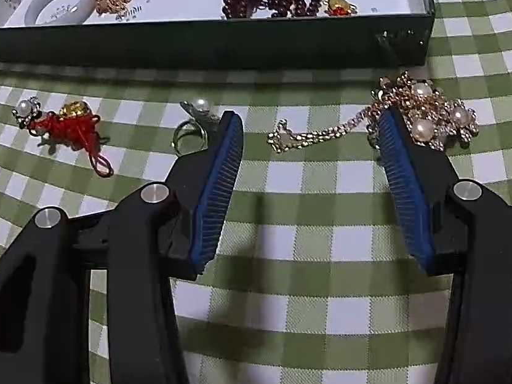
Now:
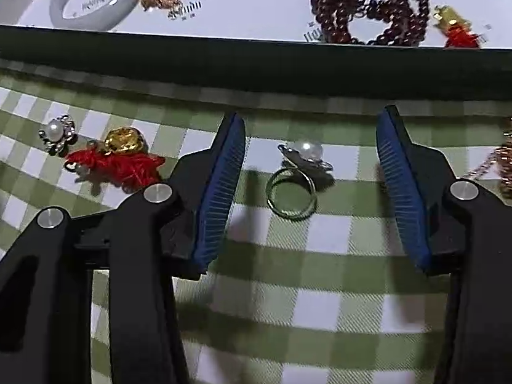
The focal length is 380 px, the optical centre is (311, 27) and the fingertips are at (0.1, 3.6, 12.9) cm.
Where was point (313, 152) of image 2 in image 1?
[206, 105]
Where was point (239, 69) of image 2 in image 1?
[158, 50]
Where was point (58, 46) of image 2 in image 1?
[31, 46]
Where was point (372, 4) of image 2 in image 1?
out of view
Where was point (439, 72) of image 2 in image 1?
[310, 41]
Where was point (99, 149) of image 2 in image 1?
[55, 116]
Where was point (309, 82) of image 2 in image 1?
[213, 59]
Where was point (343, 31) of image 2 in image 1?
[243, 19]
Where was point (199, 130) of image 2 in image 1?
[131, 100]
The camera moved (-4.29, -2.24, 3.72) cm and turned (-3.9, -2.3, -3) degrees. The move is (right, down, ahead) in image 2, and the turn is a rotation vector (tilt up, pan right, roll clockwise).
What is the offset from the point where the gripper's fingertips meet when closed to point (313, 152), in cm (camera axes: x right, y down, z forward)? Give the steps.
Same point in image 1: (206, 105)
Lens distortion: too large to triangulate
Estimated depth ~ 13.8 cm
Right of the camera ~ 0.1 cm
Down from the camera ~ 4.7 cm
Offset = (right, down, depth) - fingertips = (0.1, 4.7, 13.8) - (0.1, 3.6, 12.9) = (0.0, 1.1, 0.9) cm
Would closing now pinch that exact spot? maybe
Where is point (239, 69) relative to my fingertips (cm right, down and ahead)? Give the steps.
Same point in image 1: (158, 50)
Lens distortion: too large to triangulate
Estimated depth ~ 15.2 cm
Right of the camera = (x - centre x) * depth / focal length = (239 - 311) * 15.2 / 380 = -2.9 cm
Down from the camera = (y - centre y) * depth / focal length = (69 - 27) * 15.2 / 380 = 1.7 cm
Offset = (right, down, depth) - fingertips = (-2.9, 1.7, 15.2) - (0.1, 3.6, 12.9) = (-3.0, -1.9, 2.3) cm
Would closing now pinch that exact spot? no
